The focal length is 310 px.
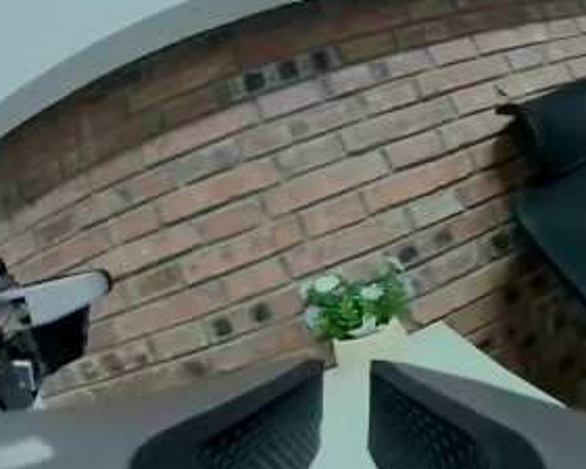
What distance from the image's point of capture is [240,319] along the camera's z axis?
58.1cm

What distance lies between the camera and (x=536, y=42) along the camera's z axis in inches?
20.51

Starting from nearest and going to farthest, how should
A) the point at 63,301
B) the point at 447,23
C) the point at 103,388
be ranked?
the point at 63,301
the point at 447,23
the point at 103,388

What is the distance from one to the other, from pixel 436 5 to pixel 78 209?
2.863 feet

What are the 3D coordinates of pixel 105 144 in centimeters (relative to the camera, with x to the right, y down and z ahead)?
(-38.3, -17.2, 59.0)

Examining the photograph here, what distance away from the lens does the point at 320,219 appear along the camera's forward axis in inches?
22.34

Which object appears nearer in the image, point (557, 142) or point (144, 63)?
point (557, 142)

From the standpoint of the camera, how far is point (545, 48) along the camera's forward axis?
520 mm

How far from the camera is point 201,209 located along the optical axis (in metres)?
0.581

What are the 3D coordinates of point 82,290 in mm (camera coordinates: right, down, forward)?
(-172, 47, 240)

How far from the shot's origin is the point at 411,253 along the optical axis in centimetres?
55.7

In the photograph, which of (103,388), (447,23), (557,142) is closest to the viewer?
(557,142)

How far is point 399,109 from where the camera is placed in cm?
55.2

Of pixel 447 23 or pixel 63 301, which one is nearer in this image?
pixel 63 301

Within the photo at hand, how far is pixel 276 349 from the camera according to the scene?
57.8cm

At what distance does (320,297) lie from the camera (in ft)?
1.620

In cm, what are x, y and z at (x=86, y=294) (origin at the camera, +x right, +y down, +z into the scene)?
(-16.9, 5.1, 24.1)

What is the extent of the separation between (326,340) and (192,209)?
34.5cm

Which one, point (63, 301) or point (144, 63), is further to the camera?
point (144, 63)

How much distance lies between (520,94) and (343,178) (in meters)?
0.444

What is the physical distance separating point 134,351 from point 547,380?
0.884 meters

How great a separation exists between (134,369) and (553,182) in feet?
2.750

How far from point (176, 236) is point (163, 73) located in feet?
1.061
